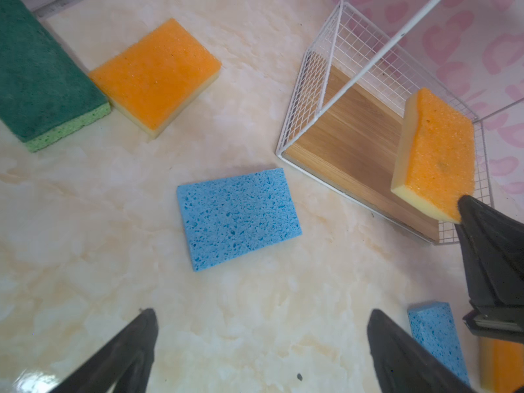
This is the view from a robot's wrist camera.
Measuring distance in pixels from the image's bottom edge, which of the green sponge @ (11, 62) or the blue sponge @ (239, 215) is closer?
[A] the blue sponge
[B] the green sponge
A
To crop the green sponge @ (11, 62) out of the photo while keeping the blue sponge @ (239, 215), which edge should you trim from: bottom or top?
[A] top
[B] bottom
A
